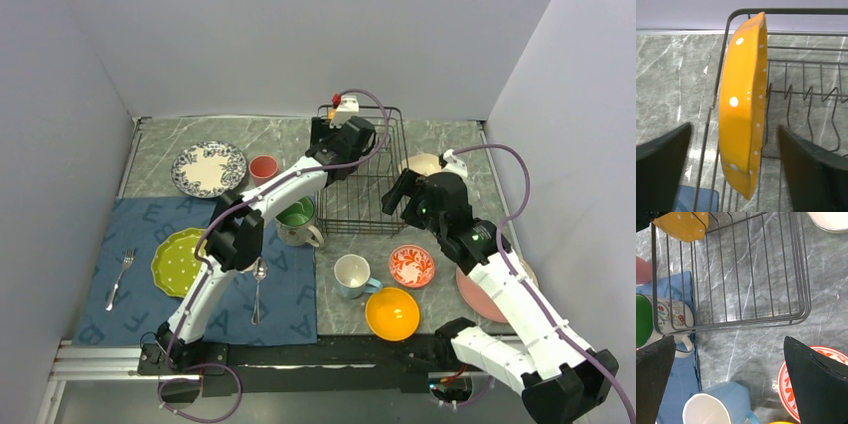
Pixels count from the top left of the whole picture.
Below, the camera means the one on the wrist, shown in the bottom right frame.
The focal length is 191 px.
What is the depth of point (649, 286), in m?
0.49
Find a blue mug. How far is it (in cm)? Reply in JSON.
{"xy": [717, 411], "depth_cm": 31.4}
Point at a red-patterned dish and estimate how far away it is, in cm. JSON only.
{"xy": [787, 388], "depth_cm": 28.1}
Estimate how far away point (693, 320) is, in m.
0.42
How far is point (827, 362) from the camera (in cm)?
9.1
